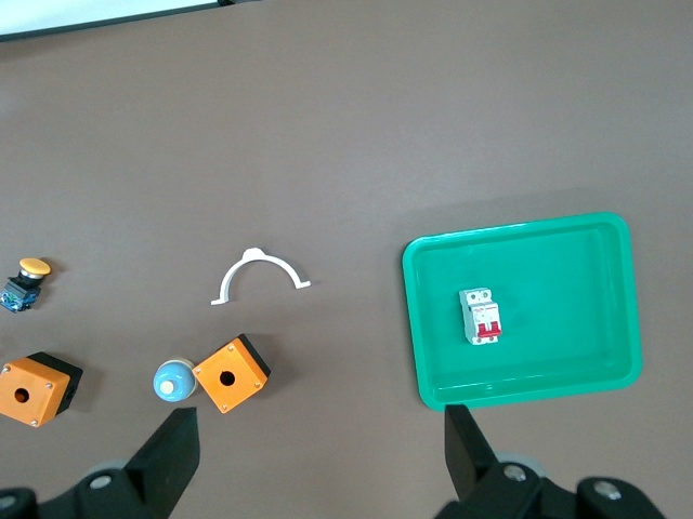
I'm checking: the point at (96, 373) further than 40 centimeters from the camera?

yes

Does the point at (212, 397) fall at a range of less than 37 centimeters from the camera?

no

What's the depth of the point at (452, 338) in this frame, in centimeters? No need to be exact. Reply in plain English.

Seen from the camera, the point at (452, 338) lies at a depth of 64 centimeters.

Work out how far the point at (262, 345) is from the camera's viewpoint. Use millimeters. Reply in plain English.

The z-distance from the camera to the point at (262, 345) is 645 millimeters.

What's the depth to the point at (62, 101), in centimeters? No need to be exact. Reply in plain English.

The camera is separated from the point at (62, 101) by 63 centimeters.

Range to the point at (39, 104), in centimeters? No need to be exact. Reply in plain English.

The depth of the point at (39, 104) is 63 centimeters.

